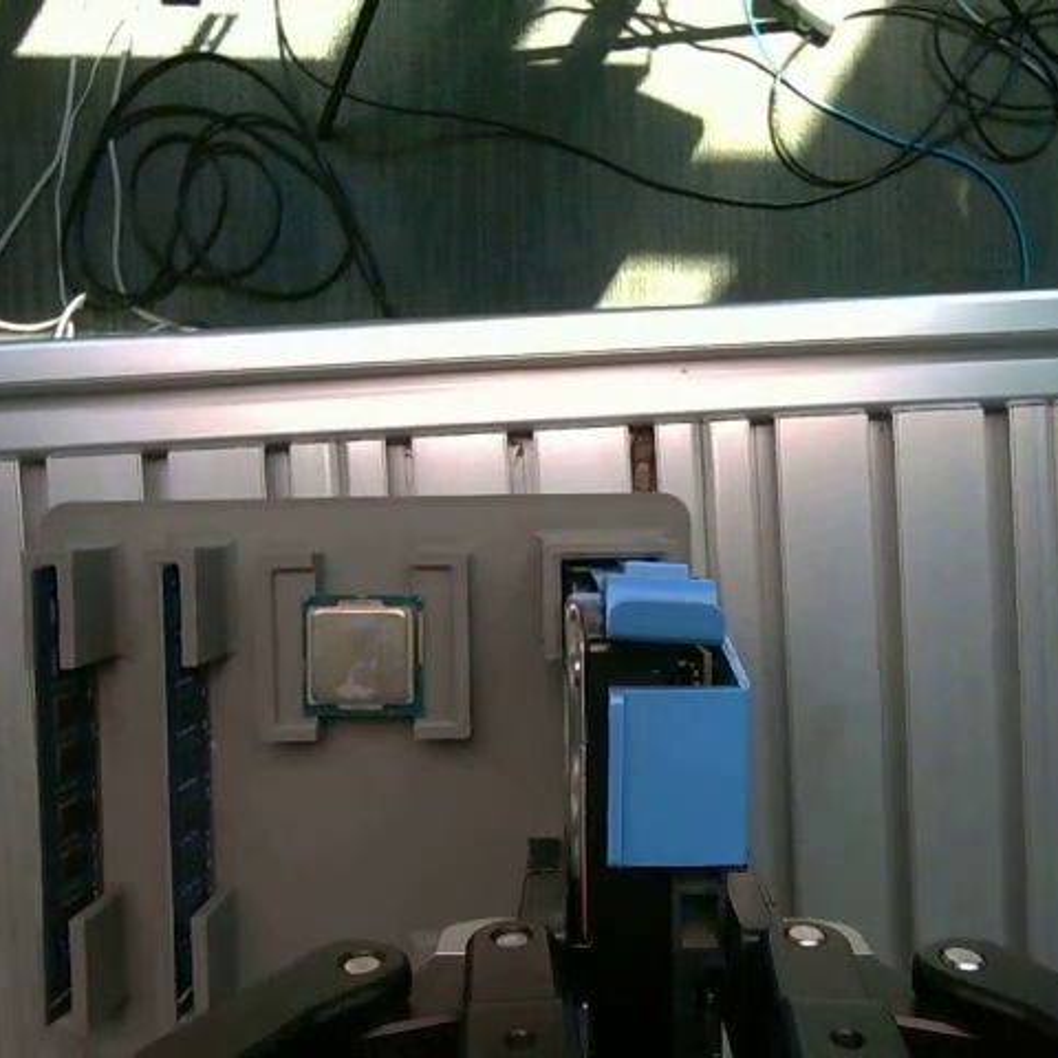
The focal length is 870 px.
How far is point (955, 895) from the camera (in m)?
0.296
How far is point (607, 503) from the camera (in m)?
0.282
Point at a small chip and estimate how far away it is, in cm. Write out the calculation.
Position in the image: (360, 644)
Edge pixels: (362, 600), (362, 710)
Size in the image = 710 − 600 = 110 px
Actual size ≈ 3.4 cm
Distance from the camera = focal length × actual size ÷ size in the image = 870 × 3.4 ÷ 110 = 26.9 cm
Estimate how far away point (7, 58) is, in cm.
110.4
